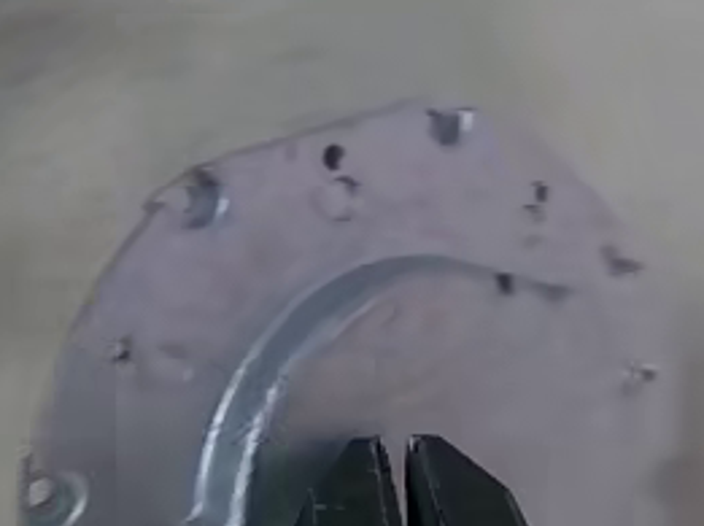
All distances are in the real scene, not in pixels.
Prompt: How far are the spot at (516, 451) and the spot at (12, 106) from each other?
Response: 0.20 metres

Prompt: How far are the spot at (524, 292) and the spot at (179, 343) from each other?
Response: 0.04 metres

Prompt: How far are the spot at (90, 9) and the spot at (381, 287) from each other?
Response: 0.20 metres

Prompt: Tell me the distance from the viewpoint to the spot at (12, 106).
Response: 0.28 metres

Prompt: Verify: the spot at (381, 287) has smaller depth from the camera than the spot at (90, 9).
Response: Yes

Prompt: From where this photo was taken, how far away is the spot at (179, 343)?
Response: 0.10 metres

